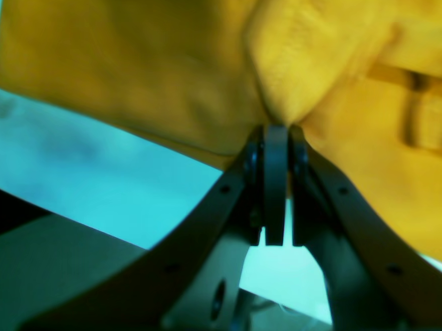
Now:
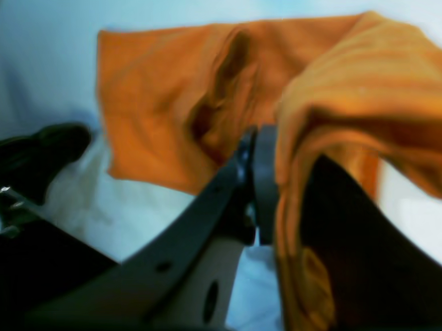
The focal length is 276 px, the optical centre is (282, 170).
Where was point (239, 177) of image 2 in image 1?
on the gripper
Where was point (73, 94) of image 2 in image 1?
out of view
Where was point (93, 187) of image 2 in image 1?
out of view
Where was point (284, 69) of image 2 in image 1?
out of view
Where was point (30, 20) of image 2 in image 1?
out of view
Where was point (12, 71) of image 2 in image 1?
out of view
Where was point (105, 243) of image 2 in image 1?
out of view
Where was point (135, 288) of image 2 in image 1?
on the gripper
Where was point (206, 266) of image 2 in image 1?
on the gripper
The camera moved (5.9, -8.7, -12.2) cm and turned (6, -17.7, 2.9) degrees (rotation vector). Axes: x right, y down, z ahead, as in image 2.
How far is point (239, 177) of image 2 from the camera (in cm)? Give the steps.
Same point in image 1: it moves with the camera, so can't triangulate
Estimated depth ~ 8.9 cm
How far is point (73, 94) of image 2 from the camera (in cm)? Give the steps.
Same point in image 1: out of view, so can't triangulate
Estimated depth ~ 33.0 cm
